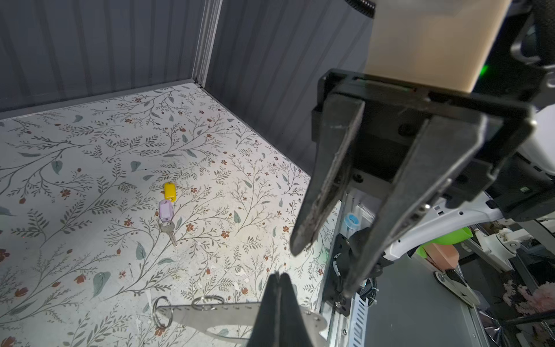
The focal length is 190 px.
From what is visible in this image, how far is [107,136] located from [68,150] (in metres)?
0.07

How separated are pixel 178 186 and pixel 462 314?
95.1cm

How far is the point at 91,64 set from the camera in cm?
47.6

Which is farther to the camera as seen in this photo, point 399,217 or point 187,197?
point 187,197

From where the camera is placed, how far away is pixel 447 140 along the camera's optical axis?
8.3cm

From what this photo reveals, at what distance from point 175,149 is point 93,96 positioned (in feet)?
0.87

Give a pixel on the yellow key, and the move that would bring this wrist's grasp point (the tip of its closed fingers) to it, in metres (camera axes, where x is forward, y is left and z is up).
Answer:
(169, 189), offset (0.338, 0.240, 0.015)

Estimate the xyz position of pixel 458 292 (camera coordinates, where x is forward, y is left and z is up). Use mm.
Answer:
(670, -626, -386)

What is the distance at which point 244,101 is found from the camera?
2.538 ft

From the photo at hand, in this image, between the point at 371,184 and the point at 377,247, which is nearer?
the point at 377,247

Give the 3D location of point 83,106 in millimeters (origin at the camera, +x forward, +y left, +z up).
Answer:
(467, 466, 150)

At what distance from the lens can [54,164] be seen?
1.195 ft

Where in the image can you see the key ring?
(207, 307)

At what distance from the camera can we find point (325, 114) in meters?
0.11

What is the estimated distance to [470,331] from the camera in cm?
60.7

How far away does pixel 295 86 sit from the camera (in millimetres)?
662

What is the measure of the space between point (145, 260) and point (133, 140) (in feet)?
0.93

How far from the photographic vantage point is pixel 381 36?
3.59 inches

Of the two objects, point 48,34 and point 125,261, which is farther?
point 48,34

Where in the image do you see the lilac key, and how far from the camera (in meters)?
(165,209), 0.404 meters
